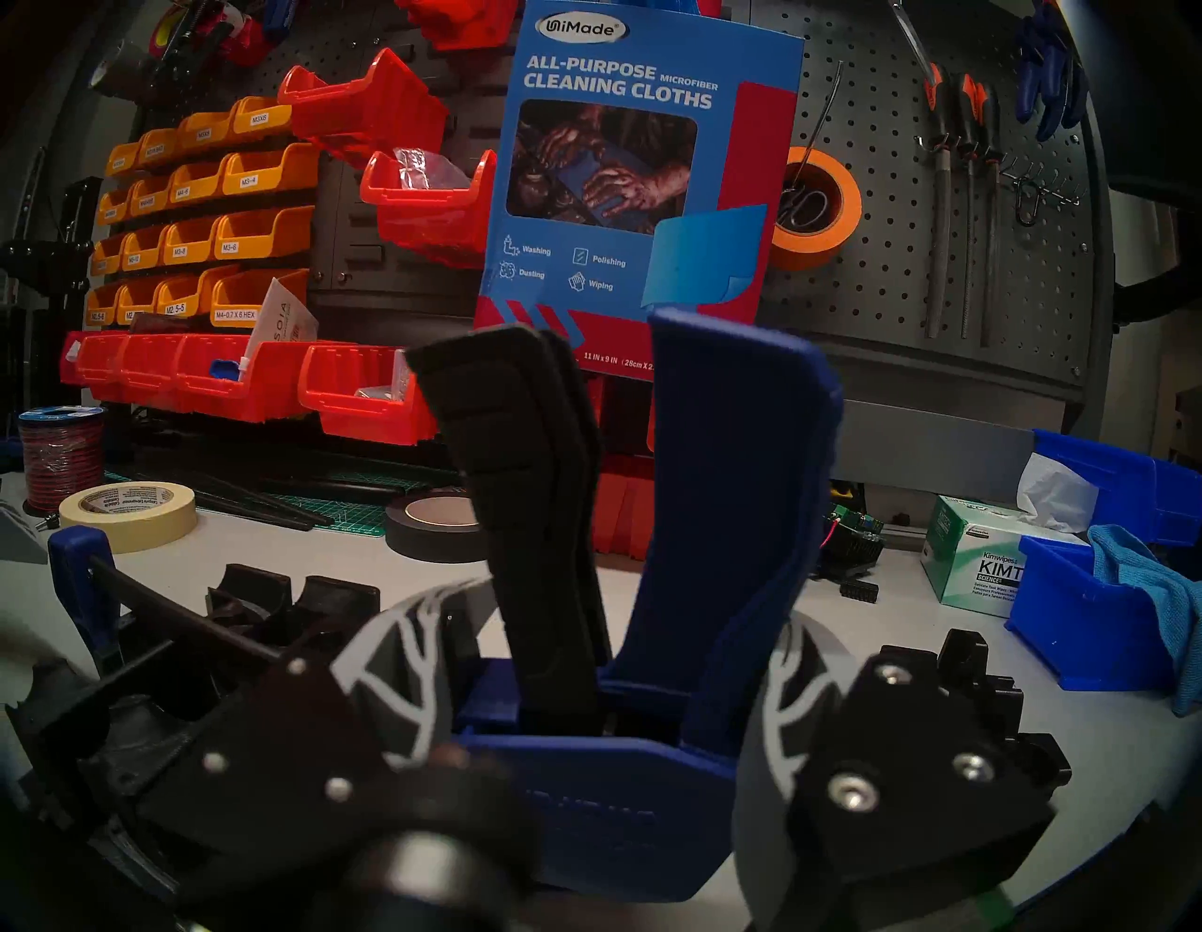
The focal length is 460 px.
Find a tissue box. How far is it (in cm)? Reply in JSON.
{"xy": [974, 564], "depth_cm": 33.8}
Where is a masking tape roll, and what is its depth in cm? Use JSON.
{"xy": [139, 516], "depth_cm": 28.0}
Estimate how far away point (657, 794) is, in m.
0.091
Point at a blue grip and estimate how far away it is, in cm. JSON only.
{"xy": [749, 555], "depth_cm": 8.3}
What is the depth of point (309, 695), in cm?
6.8
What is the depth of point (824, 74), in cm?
40.8
